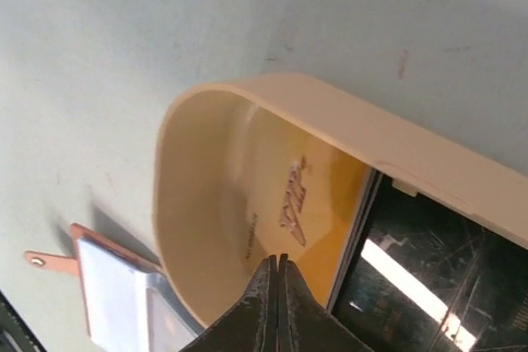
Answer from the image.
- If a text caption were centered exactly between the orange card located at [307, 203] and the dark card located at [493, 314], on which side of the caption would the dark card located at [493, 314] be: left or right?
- right
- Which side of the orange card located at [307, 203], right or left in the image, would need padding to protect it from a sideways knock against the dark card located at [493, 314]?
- right
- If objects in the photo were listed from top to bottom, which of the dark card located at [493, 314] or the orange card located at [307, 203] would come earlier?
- the orange card
